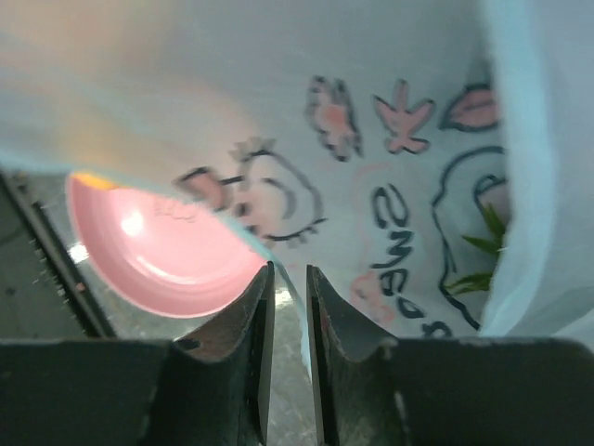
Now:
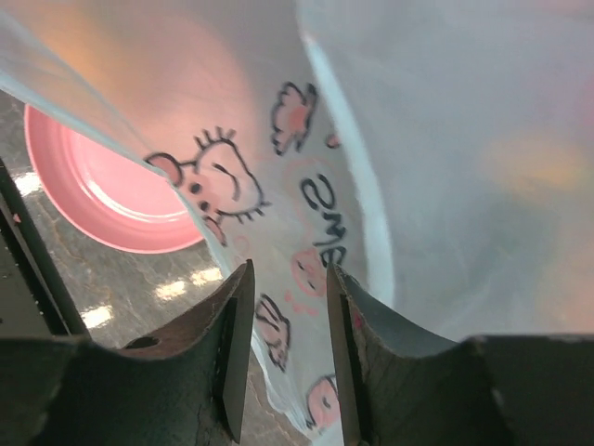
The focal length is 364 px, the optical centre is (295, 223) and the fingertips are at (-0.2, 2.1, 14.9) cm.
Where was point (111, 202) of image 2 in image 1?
[153, 267]
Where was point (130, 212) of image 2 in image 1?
[173, 277]
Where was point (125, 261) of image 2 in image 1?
[174, 323]
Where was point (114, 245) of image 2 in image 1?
[159, 311]
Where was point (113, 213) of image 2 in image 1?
[157, 278]
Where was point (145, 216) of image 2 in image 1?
[189, 279]
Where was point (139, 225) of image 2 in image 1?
[184, 287]
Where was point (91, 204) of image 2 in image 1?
[135, 272]
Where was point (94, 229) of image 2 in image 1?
[139, 297]
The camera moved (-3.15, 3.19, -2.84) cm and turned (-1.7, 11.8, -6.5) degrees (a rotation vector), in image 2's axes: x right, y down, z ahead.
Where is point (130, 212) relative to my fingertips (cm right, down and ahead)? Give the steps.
Same point in image 1: (173, 277)
Lens distortion: small
Corrected for the turn = (173, 277) rotated by (1.7, -11.8, 6.5) degrees = (77, 251)
Shift in x = 77 - 130 = -53 px
Pixels from centre = 77 - 295 = -218 px
Depth = (focal length · move right - pixels from centre · move ahead) / shift = (364 · (-3.15) - (-218) · (-2.84)) / (-53) = (-1146.6 - 619.12) / (-53) = -1765.72 / (-53) = 33.3 cm
Right of the camera = (x - centre x) · depth / focal length = (130 - 295) · 33.3 / 364 = -15.1 cm
Down from the camera = (y - centre y) · depth / focal length = (212 - 223) · 33.3 / 364 = -1.0 cm
From the fingertips = (right, down, depth) - fingertips = (-15.1, -1.0, 33.3) - (-0.2, 2.1, 14.9) = (-14.9, -3.1, 18.4) cm
Would closing now pinch that exact spot? no
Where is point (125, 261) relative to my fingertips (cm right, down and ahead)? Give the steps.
Same point in image 1: (174, 323)
Lens distortion: small
Corrected for the turn = (174, 323) rotated by (1.7, -11.8, 6.5) degrees = (73, 301)
Shift in x = 73 - 125 = -52 px
Pixels from centre = 73 - 295 = -222 px
Depth = (focal length · move right - pixels from centre · move ahead) / shift = (364 · (-3.15) - (-222) · (-2.84)) / (-52) = (-1146.6 - 630.48) / (-52) = -1777.08 / (-52) = 34.2 cm
Right of the camera = (x - centre x) · depth / focal length = (125 - 295) · 34.2 / 364 = -16.0 cm
Down from the camera = (y - centre y) · depth / focal length = (261 - 223) · 34.2 / 364 = 3.6 cm
From the fingertips = (right, down, depth) - fingertips = (-16.0, 3.6, 34.2) - (-0.2, 2.1, 14.9) = (-15.8, 1.5, 19.3) cm
Would closing now pinch that exact spot? no
